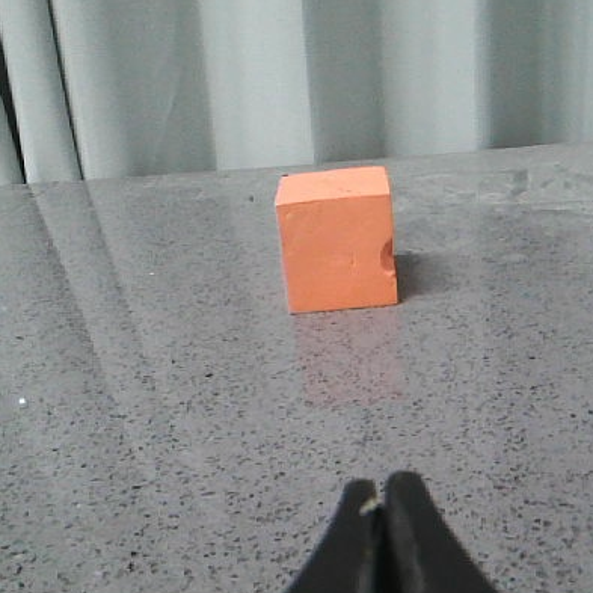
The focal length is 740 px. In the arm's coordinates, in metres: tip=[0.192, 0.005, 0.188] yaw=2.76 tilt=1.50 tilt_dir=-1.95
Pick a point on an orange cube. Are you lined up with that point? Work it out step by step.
Orange cube: pixel (335, 225)
Going straight down, the gripper lands: below the image
Gap right in the image ≈ -0.030 m
Gap up in the image ≈ 0.276 m
Image right, in the arm's axes = (cos(yaw), sin(yaw)) = (cos(2.76), sin(2.76)) = (-0.928, 0.372)
Image up, in the arm's axes = (-sin(yaw), cos(yaw)) = (-0.372, -0.928)
Move = gap right × image right + gap up × image up = -0.030 × (-0.928, 0.372) + 0.276 × (-0.372, -0.928) = (-0.075, -0.267) m
Target = tip + move = (0.192, 0.005) + (-0.075, -0.267) = (0.117, -0.262) m
Distance to move = √((-0.075)² + (-0.267)²) = 0.277 m
Lined up (within 0.02 m)? 0.277 ≥ 0.02, so no
